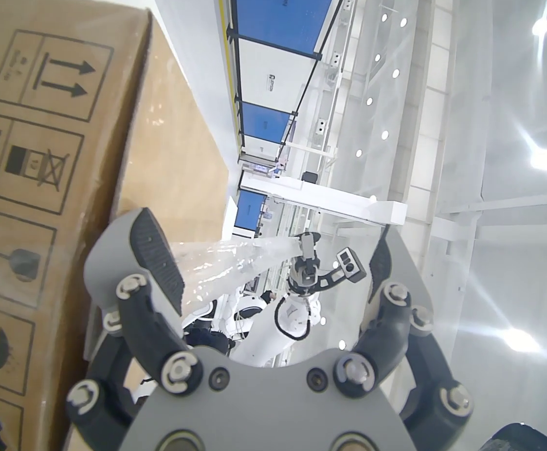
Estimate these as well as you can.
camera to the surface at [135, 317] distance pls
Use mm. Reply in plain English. It's 70 millimeters away.
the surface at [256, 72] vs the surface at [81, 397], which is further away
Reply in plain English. I'd go with the surface at [256, 72].
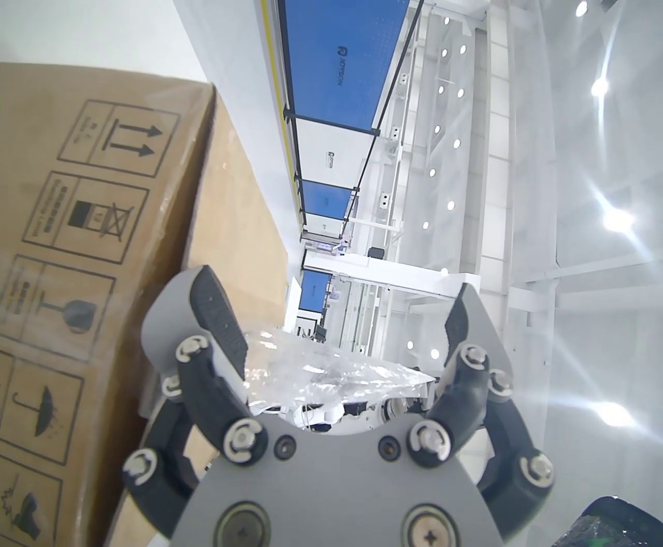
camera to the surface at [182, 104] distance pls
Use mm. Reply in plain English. It's 109 millimeters away.
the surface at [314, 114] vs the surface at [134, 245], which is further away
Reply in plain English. I'd go with the surface at [314, 114].
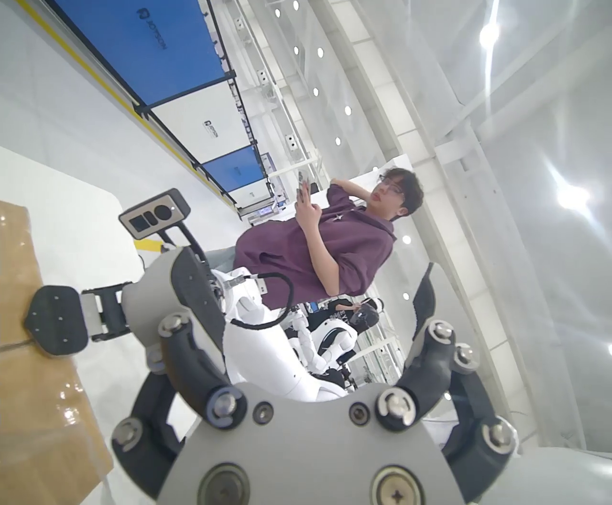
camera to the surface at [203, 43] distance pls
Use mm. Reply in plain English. It's 2014 millimeters away.
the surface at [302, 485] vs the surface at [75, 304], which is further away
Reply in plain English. I'd go with the surface at [75, 304].
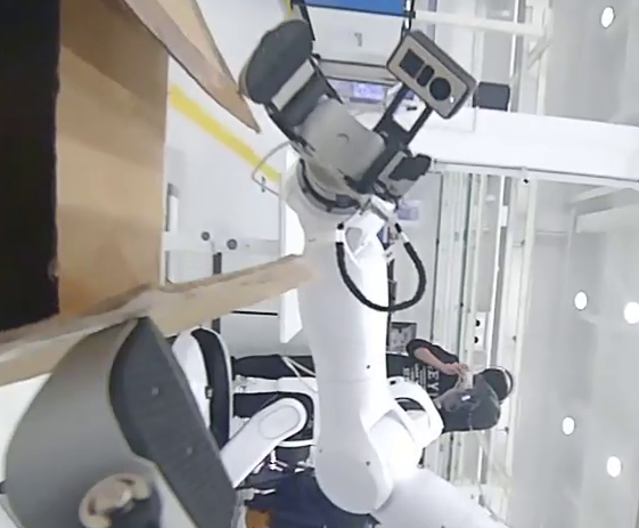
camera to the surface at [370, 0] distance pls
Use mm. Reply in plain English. It's 5250 millimeters away.
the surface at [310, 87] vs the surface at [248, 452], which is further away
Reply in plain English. I'd go with the surface at [248, 452].
